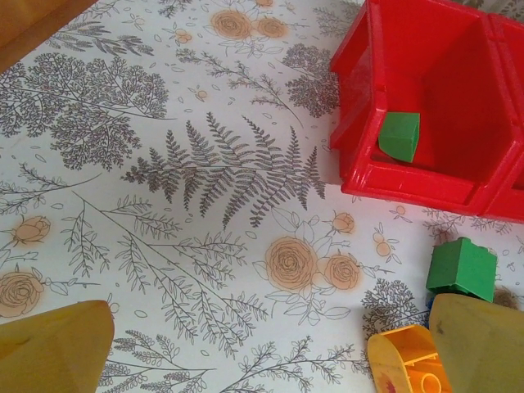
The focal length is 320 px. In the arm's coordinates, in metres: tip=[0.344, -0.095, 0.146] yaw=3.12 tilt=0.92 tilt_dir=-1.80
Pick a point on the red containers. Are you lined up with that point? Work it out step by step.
Red containers: at (426, 175)
Spot straight below the gripper: (218, 331)
Error right in the image ≈ 0.144 m
Error up in the image ≈ 0.106 m
Image right, in the arm's axes = (cos(yaw), sin(yaw)) = (cos(3.12), sin(3.12)) = (-1.000, 0.022)
Image up, in the arm's axes = (-sin(yaw), cos(yaw)) = (-0.022, -1.000)
Move = error right × image right + error up × image up = 0.144 × (-1.000, 0.022) + 0.106 × (-0.022, -1.000) = (-0.146, -0.103) m
Goal = tip + move = (0.344, -0.095) + (-0.146, -0.103) = (0.198, -0.198) m
Distance to move = √((-0.146)² + (-0.103)²) = 0.179 m
Lined up (within 0.02 m)? 0.179 ≥ 0.02, so no
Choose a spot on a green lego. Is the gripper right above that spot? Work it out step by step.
Green lego: at (400, 135)
Spot straight below the gripper: (218, 331)
Error right in the image ≈ 0.144 m
Error up in the image ≈ 0.154 m
Image right, in the arm's axes = (cos(yaw), sin(yaw)) = (cos(3.12), sin(3.12)) = (-1.000, 0.022)
Image up, in the arm's axes = (-sin(yaw), cos(yaw)) = (-0.022, -1.000)
Move = error right × image right + error up × image up = 0.144 × (-1.000, 0.022) + 0.154 × (-0.022, -1.000) = (-0.147, -0.151) m
Goal = tip + move = (0.344, -0.095) + (-0.147, -0.151) = (0.197, -0.246) m
Distance to move = √((-0.147)² + (-0.151)²) = 0.211 m
Lined up (within 0.02 m)? 0.211 ≥ 0.02, so no
